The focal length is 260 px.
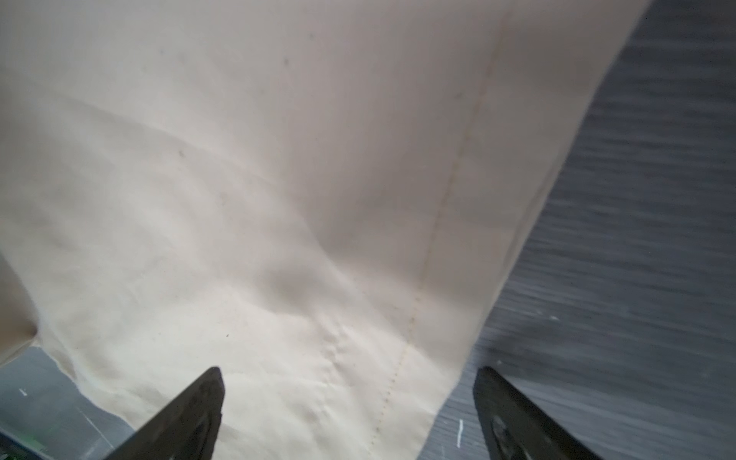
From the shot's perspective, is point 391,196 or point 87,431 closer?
point 391,196

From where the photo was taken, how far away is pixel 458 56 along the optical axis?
6.5 cm

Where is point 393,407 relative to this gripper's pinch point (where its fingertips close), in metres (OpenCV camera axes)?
(0.017, 0.022, 0.018)

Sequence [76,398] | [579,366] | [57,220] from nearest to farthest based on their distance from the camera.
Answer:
[579,366] → [57,220] → [76,398]

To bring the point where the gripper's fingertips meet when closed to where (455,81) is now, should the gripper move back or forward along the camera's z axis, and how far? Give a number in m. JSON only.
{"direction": "back", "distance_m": 0.028}

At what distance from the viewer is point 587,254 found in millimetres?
77

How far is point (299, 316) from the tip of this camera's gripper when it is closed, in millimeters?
32

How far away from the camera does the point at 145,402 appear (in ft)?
0.56

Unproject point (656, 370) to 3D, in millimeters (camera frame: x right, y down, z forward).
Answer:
(95, 41, 82)

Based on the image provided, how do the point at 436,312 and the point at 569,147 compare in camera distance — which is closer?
the point at 569,147

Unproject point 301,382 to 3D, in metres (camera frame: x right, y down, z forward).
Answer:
(-0.025, 0.065, 0.119)

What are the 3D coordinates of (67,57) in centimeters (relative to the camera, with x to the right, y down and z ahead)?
(-10.1, -5.7, 9.0)

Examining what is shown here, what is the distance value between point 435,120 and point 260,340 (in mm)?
109

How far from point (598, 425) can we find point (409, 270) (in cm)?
8.7

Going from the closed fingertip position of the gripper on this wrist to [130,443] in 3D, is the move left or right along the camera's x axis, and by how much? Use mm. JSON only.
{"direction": "left", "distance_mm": 52}

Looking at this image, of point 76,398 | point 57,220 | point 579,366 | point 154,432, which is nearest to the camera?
point 154,432

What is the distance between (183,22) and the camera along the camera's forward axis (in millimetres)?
75

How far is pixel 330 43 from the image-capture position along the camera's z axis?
68 millimetres

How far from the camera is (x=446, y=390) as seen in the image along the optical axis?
0.345 feet

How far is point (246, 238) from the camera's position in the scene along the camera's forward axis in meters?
0.10

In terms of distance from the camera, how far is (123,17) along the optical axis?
0.08 metres

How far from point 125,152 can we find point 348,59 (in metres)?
0.09

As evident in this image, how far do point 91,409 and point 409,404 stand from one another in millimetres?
292

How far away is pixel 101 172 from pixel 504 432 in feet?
0.56

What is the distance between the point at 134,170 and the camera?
0.324 ft
